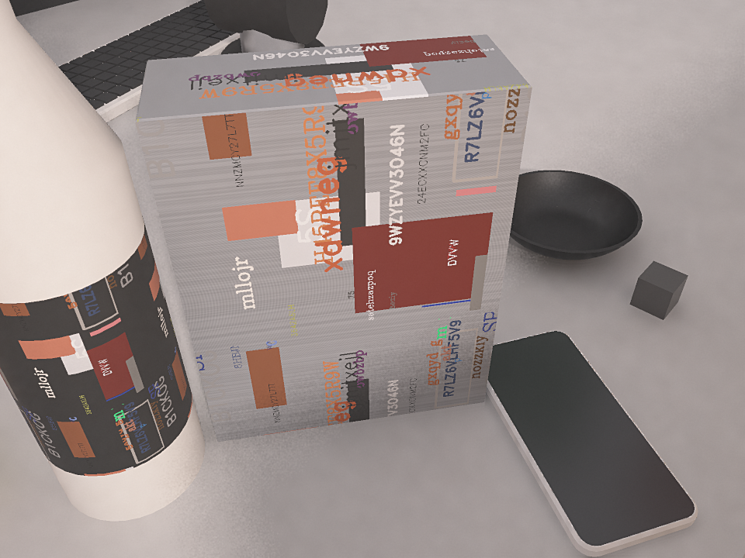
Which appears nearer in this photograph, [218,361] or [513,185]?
[513,185]

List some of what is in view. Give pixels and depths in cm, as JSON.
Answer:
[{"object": "bowl", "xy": [572, 215], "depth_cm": 54.1}, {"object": "box", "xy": [337, 223], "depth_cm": 29.8}]

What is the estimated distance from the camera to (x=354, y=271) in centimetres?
31.8

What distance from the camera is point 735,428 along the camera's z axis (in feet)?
1.260

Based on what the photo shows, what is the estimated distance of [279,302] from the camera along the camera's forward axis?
1.056 feet

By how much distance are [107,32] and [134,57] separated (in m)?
0.147

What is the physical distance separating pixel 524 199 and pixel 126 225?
14.20 inches

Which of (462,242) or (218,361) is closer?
(462,242)

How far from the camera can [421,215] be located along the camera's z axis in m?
0.303

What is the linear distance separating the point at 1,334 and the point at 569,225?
1.339ft

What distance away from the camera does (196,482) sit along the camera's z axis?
0.361m

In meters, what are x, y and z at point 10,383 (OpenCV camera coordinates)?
(-0.153, 0.044, 0.284)

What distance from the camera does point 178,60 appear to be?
0.295m

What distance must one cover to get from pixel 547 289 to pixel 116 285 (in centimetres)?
31.1

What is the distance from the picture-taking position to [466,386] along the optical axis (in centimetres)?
38.7

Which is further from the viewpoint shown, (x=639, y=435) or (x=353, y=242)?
(x=639, y=435)

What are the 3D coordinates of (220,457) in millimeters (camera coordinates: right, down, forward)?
(-84, 99, 372)

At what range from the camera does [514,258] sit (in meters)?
0.506
